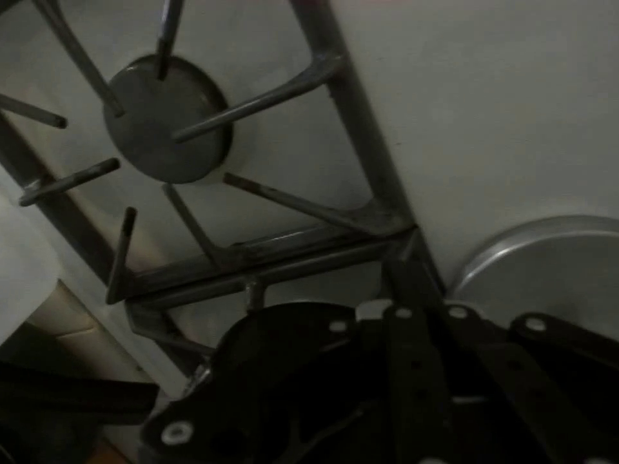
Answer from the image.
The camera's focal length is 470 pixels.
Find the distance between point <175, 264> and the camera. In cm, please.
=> 38.1
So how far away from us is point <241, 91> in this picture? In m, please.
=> 0.296
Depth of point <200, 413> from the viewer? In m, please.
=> 0.091
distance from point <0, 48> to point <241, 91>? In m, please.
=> 0.164
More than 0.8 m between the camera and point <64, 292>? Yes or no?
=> No.
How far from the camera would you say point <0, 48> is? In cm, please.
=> 31.6
